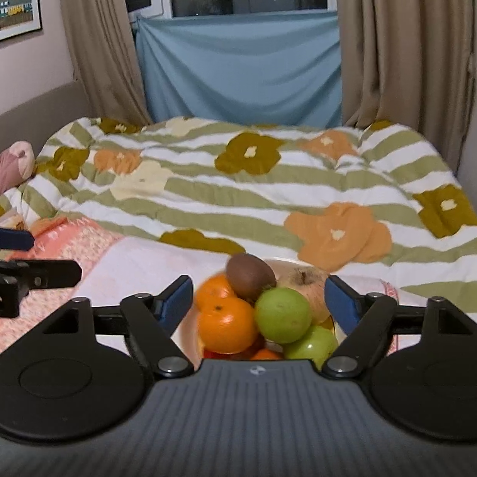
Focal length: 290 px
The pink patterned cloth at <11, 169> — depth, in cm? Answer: Close to 84.0 centimetres.
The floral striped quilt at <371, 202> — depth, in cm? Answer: Close to 75.7 centimetres.
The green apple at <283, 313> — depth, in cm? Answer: Close to 24.2 centimetres.
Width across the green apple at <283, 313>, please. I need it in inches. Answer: Approximately 2.0 inches.
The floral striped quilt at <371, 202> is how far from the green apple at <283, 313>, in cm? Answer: Roughly 60.6 centimetres.
